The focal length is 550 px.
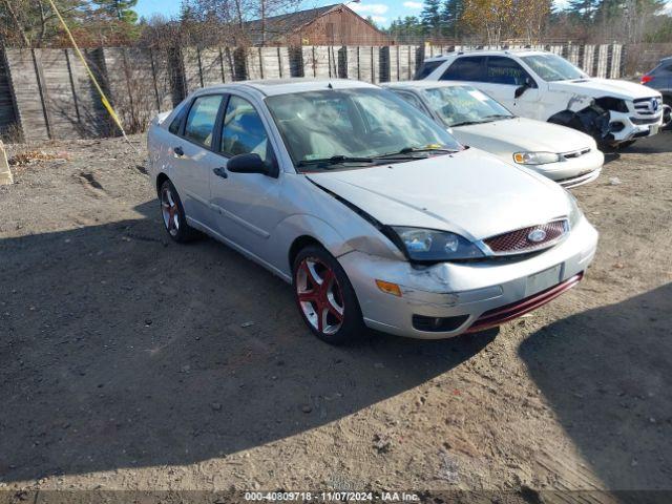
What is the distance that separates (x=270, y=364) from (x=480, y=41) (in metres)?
31.0

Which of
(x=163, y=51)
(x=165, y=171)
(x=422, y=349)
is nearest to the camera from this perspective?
(x=422, y=349)

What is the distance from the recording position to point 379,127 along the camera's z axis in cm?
453

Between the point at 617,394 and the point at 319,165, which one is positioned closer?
the point at 617,394

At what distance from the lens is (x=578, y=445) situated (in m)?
2.82

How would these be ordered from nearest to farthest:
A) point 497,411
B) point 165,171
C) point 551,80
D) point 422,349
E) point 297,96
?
point 497,411, point 422,349, point 297,96, point 165,171, point 551,80

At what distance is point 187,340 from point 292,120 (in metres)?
1.84

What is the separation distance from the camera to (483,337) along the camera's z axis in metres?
3.86

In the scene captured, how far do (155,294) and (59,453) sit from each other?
201 centimetres

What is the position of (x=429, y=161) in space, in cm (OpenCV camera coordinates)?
(71, -69, 416)

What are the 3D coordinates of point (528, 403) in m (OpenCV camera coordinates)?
(1.10, 0.87, 3.15)

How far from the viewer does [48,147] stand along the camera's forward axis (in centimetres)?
1154

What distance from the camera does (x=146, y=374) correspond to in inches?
142

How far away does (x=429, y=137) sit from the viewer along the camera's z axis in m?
4.63

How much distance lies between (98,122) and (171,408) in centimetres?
1197

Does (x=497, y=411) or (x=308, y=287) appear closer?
(x=497, y=411)

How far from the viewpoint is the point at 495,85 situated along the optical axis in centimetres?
1012

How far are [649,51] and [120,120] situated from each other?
1387 inches

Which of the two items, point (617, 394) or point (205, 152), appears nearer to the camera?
point (617, 394)

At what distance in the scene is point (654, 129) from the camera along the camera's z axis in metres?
9.51

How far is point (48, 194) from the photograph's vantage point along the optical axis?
8.02m

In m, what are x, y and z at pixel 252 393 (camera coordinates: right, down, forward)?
(-0.51, 0.86, 3.36)

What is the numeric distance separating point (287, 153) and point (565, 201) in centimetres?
200
